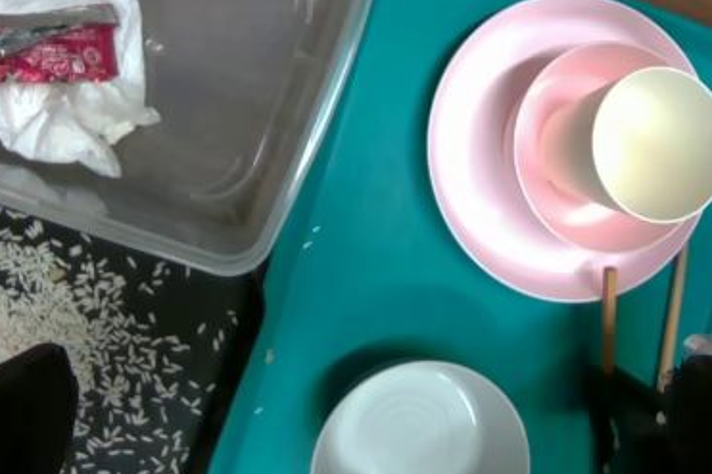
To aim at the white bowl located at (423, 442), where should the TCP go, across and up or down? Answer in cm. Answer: 2.8 cm to the right, then 24.5 cm down
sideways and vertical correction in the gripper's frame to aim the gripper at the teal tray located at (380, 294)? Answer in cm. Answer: 0.2 cm to the right, then 16.6 cm down
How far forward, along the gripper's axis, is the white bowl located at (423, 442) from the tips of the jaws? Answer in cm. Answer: 19.0 cm
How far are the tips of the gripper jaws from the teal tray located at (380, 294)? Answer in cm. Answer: 28.4 cm
